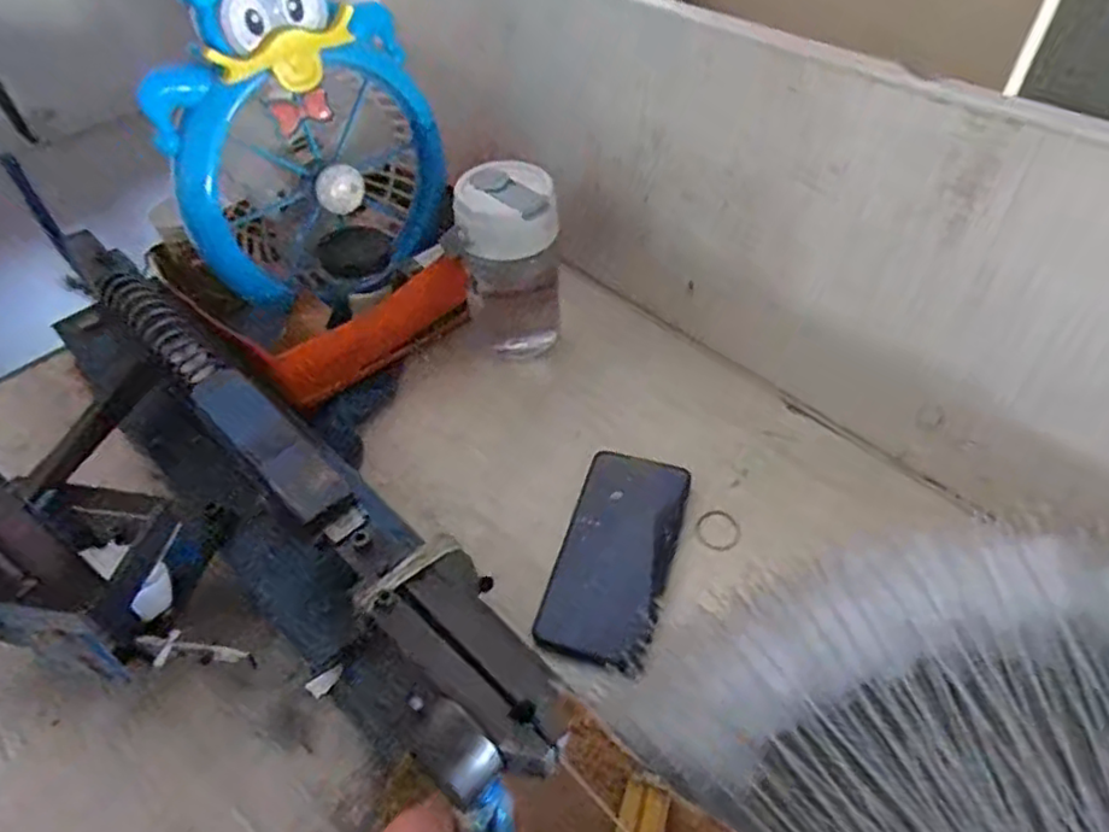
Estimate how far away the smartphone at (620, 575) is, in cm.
52.1
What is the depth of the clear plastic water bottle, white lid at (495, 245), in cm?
61.3
